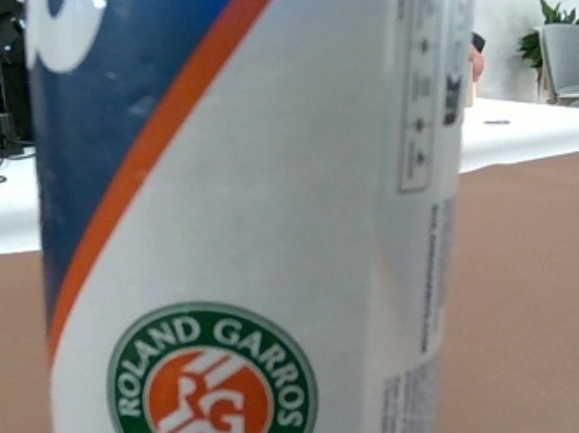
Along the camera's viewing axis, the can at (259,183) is 83 millimetres out.
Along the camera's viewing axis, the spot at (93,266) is 91 millimetres out.
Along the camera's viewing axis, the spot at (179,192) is 84 millimetres out.
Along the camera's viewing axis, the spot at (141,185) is 85 millimetres out.
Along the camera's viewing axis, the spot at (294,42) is 80 millimetres out.
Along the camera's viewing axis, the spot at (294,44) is 80 millimetres out.
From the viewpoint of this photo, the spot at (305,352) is 89 millimetres away.
